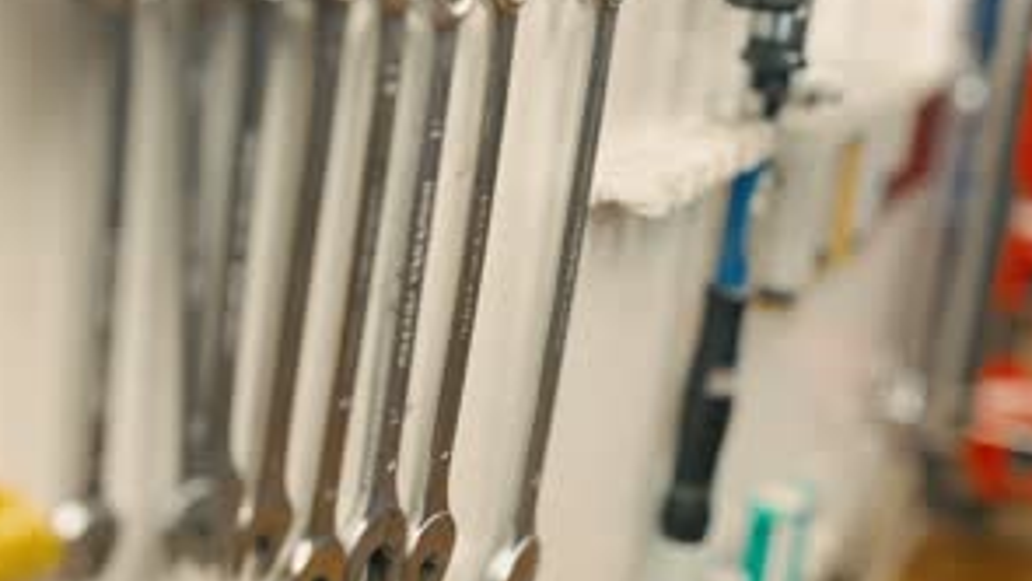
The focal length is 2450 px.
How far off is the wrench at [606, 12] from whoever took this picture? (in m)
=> 0.764 metres
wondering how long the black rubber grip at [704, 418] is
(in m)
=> 0.097 metres
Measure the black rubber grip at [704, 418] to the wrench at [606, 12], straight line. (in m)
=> 0.229 metres
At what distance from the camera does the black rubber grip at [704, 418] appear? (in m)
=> 0.936 metres
